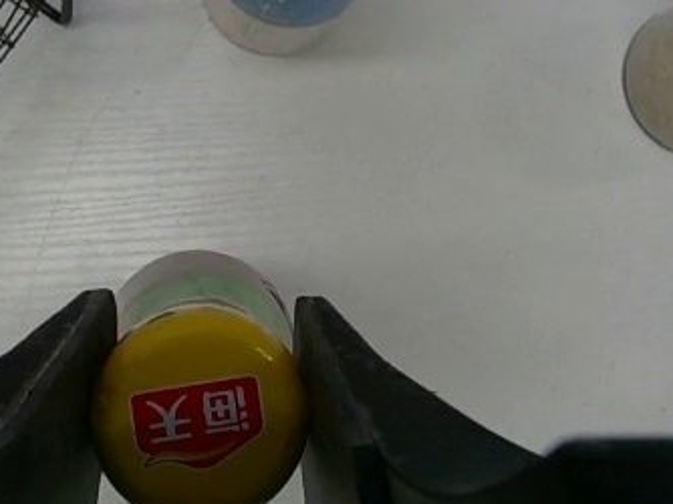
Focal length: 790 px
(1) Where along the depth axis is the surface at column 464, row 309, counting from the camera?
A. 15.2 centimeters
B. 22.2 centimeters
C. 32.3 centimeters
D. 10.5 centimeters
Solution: C
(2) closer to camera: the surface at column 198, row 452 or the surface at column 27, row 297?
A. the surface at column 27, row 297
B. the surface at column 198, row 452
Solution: B
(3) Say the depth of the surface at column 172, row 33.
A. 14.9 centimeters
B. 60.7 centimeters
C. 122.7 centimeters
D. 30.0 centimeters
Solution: D
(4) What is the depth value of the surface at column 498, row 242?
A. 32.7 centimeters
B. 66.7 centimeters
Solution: A
